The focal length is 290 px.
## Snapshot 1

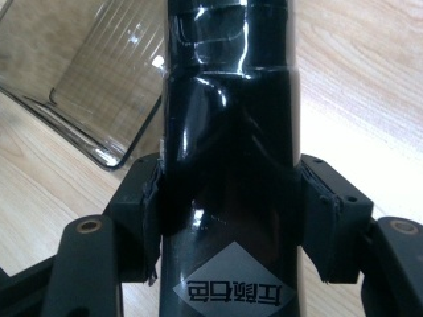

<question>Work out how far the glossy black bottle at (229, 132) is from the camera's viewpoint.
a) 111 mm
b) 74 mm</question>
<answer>b</answer>
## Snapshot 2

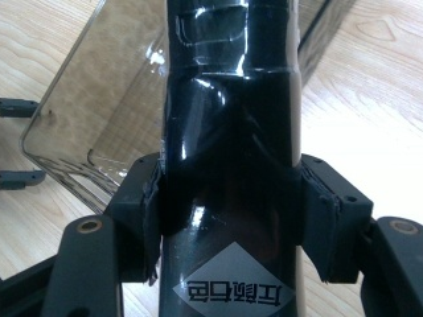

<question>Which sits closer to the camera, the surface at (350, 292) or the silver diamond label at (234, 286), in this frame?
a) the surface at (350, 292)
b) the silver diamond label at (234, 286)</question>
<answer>b</answer>
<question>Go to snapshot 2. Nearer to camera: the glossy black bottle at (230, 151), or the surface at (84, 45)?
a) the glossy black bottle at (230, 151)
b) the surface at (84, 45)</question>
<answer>a</answer>
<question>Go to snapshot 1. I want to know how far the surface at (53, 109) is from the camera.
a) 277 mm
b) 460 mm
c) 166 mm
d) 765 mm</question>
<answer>a</answer>
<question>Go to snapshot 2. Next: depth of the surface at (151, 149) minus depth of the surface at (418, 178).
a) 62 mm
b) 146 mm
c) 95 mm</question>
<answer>a</answer>
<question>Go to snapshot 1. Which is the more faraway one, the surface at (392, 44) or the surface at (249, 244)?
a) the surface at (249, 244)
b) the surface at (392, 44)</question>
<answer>b</answer>
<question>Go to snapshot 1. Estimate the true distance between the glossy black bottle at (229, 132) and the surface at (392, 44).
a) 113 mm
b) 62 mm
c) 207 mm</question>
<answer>c</answer>
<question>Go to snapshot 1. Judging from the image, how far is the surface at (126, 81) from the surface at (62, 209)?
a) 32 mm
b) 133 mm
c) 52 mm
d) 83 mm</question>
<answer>b</answer>
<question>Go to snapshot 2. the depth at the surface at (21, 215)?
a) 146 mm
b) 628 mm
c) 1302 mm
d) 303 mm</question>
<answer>d</answer>
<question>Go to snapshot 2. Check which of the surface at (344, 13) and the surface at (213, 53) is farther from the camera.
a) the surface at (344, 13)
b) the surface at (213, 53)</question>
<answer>a</answer>
